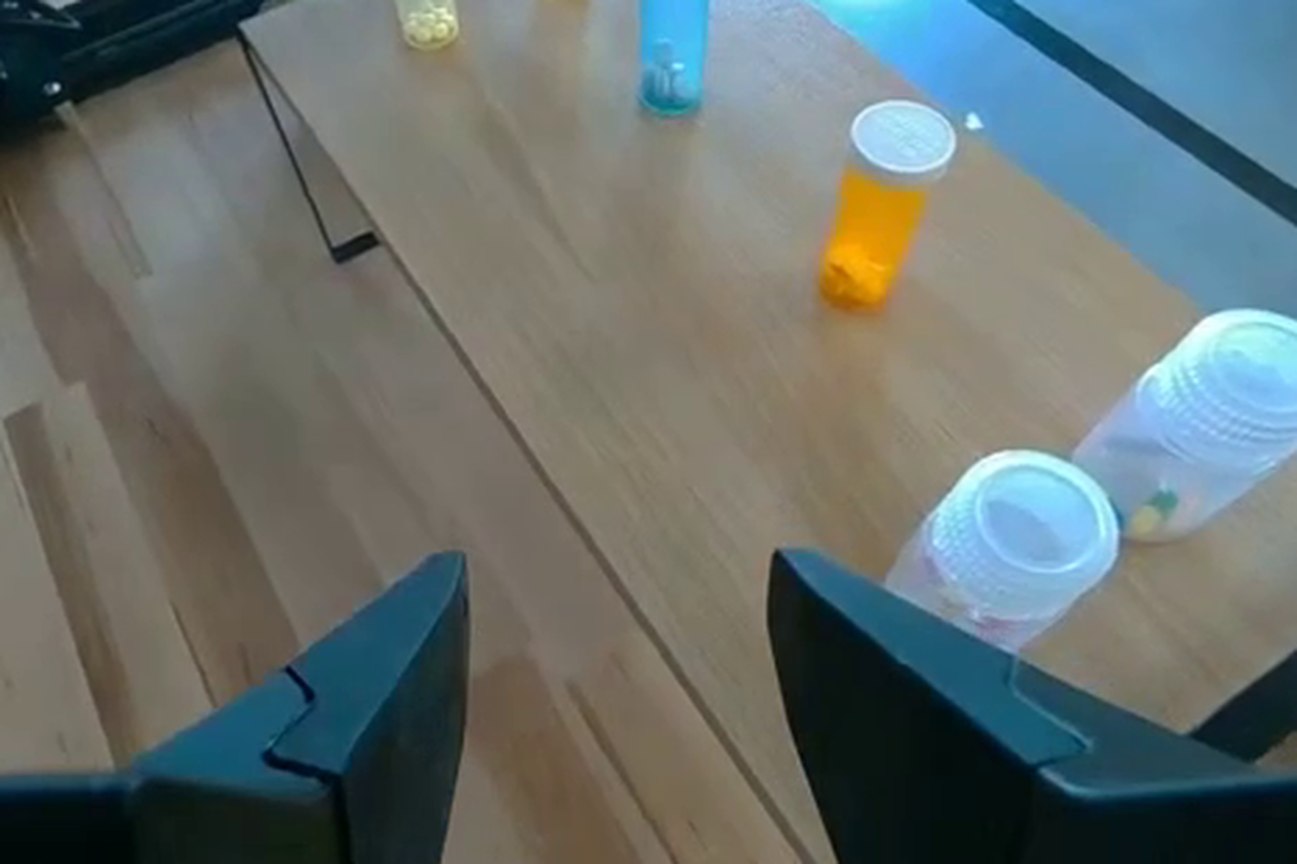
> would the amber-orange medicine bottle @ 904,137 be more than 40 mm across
No
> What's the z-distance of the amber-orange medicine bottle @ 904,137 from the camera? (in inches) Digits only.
9.1
